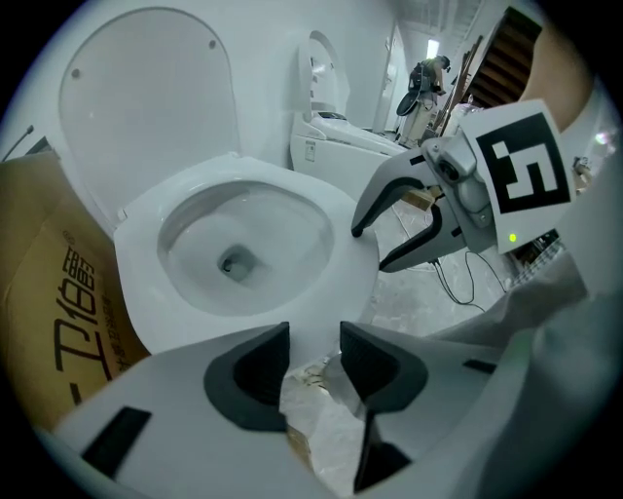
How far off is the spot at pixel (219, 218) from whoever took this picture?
362 mm
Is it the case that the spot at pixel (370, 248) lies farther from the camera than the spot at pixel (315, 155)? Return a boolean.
false
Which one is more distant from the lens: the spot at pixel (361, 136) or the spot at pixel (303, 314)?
the spot at pixel (361, 136)
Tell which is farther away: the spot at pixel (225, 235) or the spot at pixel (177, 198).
the spot at pixel (225, 235)
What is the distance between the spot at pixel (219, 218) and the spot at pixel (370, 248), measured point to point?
385 mm
